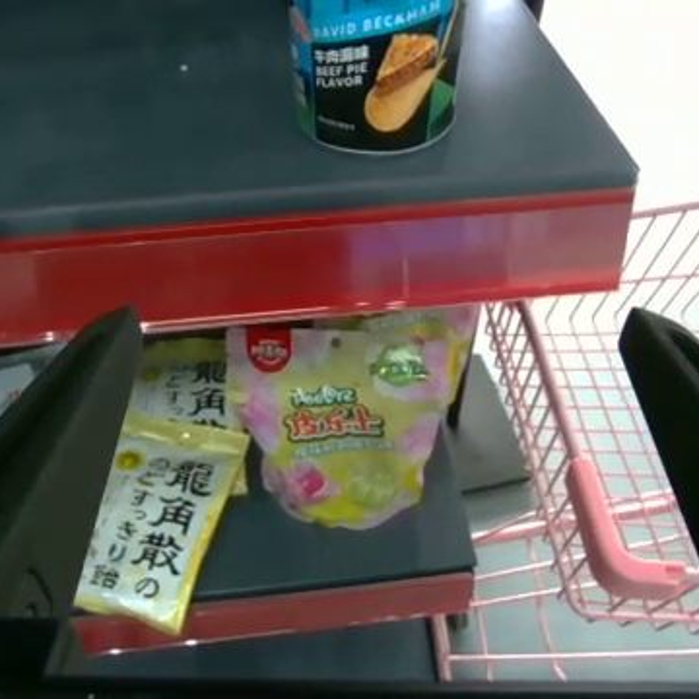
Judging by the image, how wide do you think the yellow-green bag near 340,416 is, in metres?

0.15

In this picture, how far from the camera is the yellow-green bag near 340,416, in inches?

20

